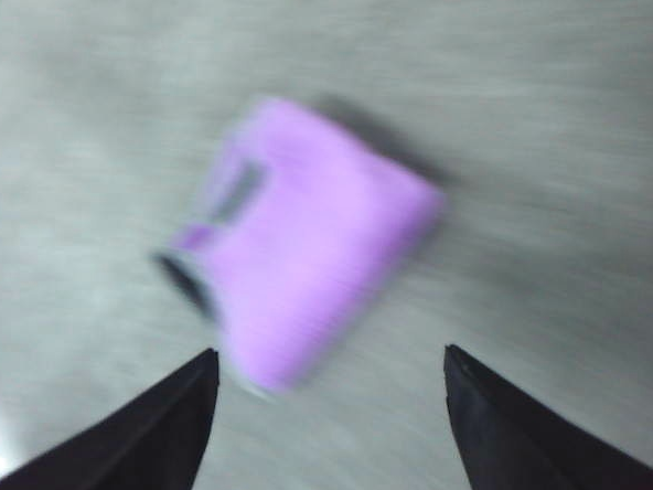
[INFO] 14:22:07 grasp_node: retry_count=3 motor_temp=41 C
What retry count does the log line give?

3

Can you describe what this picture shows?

A soft-looking purple object, possibly a folded cloth, lies on a grey surface, with two dark gripper fingers at the bottom of the view.

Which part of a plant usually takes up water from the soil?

The roots

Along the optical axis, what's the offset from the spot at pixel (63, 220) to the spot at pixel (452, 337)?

-19.5 centimeters

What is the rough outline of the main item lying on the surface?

Roughly rectangular, set at an angle

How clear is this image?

It is quite blurry, so fine details are hard to make out.

